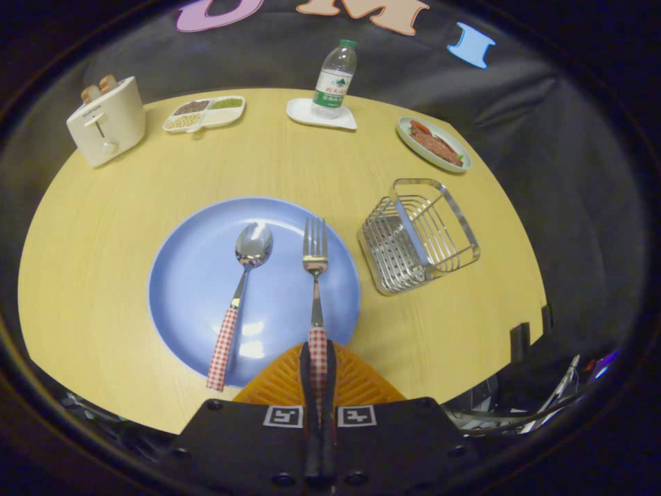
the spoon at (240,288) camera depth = 19.9 centimeters
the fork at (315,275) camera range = 21.6 centimeters
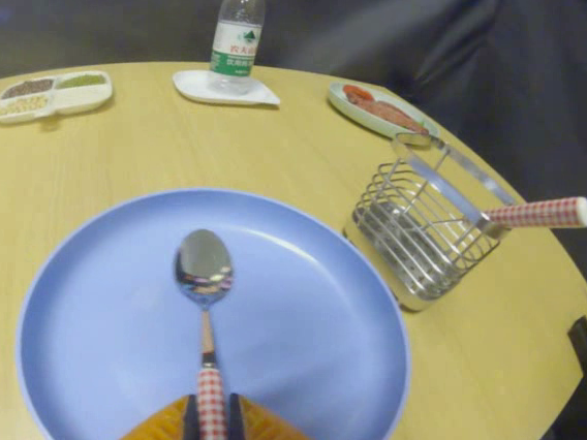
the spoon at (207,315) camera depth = 17.5 centimeters
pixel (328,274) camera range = 22.2 centimeters
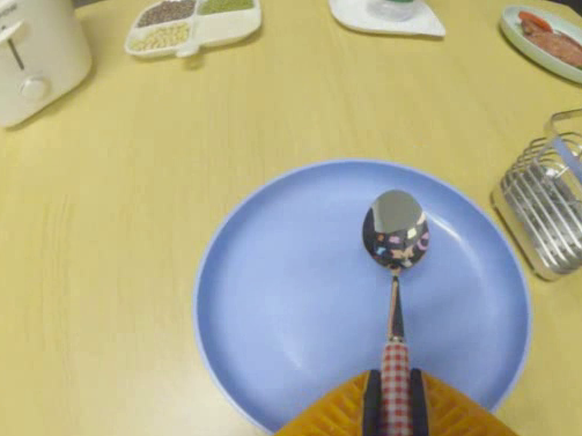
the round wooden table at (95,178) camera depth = 29.6 centimeters
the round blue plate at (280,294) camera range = 23.5 centimeters
